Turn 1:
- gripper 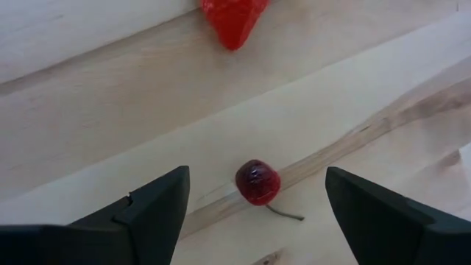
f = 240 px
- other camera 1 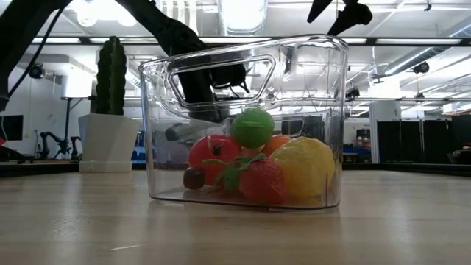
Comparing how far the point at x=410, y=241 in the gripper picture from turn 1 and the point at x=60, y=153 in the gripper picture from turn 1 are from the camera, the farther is the point at x=60, y=153 in the gripper picture from turn 1.
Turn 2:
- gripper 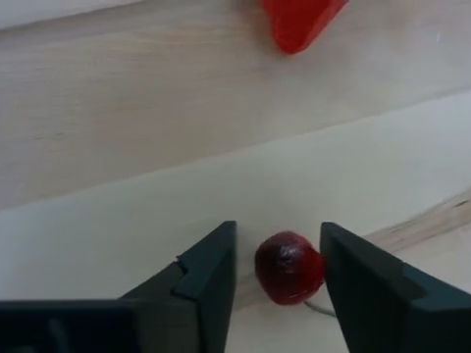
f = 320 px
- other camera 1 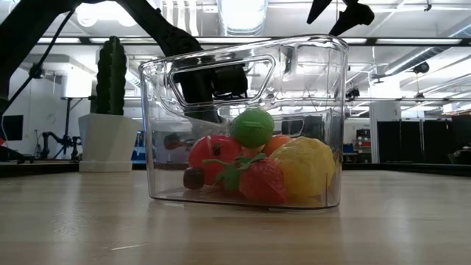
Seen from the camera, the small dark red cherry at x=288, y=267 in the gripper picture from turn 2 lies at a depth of 9.4 cm.
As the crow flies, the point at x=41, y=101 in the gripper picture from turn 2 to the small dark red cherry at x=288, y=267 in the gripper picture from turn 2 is 8.8 cm.
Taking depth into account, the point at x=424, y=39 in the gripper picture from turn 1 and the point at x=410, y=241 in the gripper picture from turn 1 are 15.3 cm apart.
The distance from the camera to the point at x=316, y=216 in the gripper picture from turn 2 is 11.6 cm.
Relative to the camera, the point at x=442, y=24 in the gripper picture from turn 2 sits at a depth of 11.8 cm.
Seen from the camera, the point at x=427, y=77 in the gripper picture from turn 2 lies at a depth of 11.9 cm.
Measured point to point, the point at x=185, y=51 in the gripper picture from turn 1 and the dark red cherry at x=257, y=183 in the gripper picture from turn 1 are 7.7 cm apart.
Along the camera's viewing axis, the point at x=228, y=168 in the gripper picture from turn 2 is 10.9 cm out.
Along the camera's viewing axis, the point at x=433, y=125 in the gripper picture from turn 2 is 12.2 cm out.
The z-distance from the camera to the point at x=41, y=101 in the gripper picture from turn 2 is 9.7 cm.
